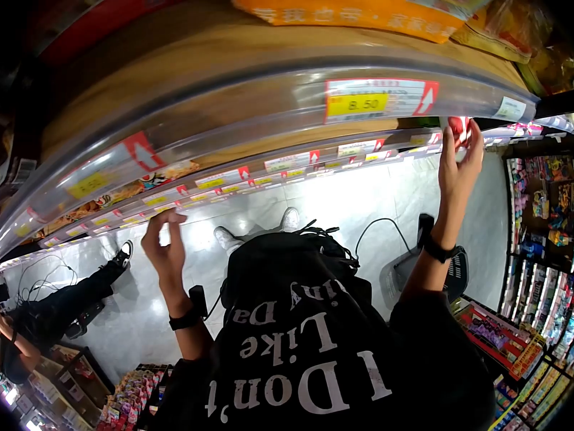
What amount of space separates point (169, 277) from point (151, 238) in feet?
0.255

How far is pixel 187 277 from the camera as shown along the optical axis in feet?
4.953

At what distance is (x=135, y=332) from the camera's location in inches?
58.74

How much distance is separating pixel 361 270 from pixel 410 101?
157.4cm

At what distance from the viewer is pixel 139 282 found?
139.4 centimetres

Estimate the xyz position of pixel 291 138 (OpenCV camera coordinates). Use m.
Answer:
(0.008, -0.126, 0.348)

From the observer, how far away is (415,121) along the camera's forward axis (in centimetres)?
35.5

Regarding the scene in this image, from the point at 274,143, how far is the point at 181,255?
0.242 metres

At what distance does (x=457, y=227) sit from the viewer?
0.973ft

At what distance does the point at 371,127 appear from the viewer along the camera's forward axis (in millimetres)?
362

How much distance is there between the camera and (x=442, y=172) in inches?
11.11

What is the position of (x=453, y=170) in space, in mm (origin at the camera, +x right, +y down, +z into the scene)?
(262, -71, 267)

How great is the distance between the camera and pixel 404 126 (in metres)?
0.361

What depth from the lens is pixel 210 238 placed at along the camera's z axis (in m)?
1.467

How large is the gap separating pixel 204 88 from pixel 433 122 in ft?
1.322

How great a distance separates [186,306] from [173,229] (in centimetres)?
16.0

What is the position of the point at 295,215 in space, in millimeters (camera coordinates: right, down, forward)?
(54, -2, 1453)

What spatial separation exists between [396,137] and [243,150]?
0.286 m
